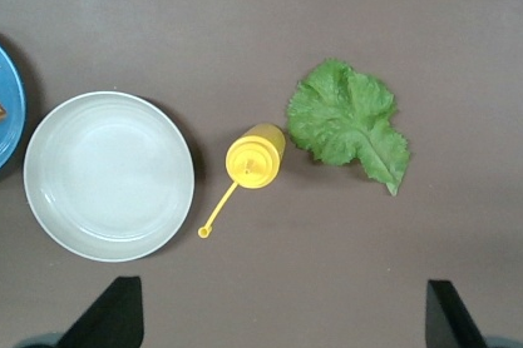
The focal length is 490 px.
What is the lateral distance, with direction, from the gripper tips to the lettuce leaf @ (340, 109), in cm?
Right: 3.7 cm
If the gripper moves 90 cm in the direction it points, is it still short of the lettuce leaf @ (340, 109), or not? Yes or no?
No
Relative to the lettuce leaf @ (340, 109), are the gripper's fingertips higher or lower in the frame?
Lower
